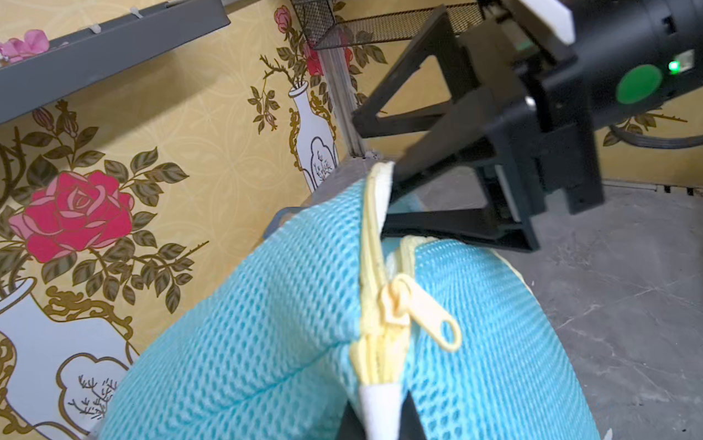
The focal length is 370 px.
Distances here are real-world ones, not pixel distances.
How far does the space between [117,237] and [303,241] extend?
0.52m

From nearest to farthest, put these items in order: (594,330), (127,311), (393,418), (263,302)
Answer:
1. (393,418)
2. (263,302)
3. (594,330)
4. (127,311)

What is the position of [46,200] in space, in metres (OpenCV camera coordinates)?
(-0.372, -0.024, 0.476)

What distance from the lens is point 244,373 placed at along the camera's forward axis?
11.2 cm

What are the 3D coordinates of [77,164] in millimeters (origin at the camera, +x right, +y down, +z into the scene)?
(-351, -69, 495)

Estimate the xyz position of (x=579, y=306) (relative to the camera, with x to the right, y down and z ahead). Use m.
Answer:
(0.288, 0.102, 0.456)

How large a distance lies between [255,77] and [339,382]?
2.271 feet

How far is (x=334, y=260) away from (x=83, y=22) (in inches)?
21.53

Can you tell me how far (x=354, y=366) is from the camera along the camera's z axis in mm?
89

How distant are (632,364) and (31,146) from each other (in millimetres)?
721

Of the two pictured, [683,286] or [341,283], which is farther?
[683,286]

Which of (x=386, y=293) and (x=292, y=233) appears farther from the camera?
(x=292, y=233)

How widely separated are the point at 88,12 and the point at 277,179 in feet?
1.27

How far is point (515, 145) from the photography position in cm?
12.4

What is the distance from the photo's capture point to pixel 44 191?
47.3cm

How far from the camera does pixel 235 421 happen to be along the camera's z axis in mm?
108

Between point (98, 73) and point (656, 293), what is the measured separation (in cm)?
65.7

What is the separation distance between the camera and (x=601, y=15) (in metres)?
0.13

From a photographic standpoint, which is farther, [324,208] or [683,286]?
[683,286]

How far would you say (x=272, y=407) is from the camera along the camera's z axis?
0.10 metres

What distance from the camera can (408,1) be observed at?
0.67 metres

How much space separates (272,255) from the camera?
13.6 cm

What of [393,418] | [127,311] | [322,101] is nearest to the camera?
[393,418]
